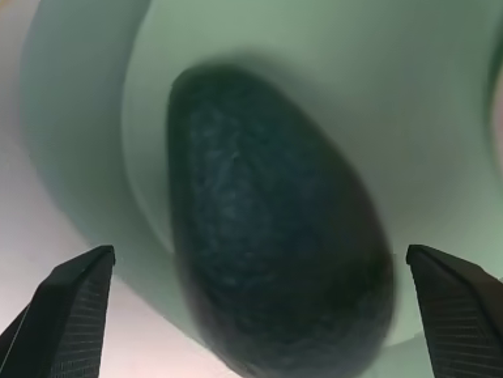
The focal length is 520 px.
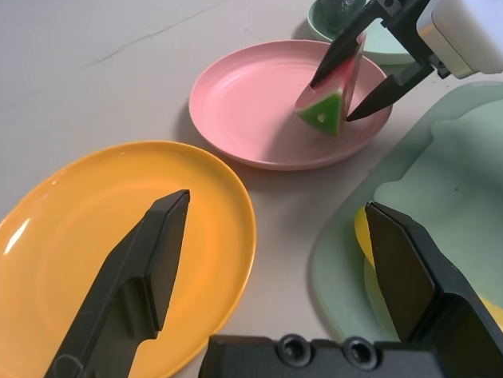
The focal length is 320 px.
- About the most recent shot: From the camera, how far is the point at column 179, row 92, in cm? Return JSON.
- {"value_cm": 36.4}
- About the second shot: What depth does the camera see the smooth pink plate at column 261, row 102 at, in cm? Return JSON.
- {"value_cm": 32.7}
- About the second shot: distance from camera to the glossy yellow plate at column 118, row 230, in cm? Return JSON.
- {"value_cm": 26.2}
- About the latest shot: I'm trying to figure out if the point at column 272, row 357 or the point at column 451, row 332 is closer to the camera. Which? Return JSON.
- {"value": "point at column 272, row 357"}
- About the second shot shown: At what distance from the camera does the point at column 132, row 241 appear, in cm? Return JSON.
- {"value_cm": 9.0}
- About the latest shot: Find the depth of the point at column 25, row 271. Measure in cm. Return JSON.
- {"value_cm": 24.3}
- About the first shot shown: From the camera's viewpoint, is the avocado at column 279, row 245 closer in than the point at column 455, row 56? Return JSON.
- {"value": true}
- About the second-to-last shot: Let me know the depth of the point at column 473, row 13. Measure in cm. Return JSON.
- {"value_cm": 17.8}
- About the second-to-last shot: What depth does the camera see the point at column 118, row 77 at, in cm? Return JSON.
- {"value_cm": 15.6}
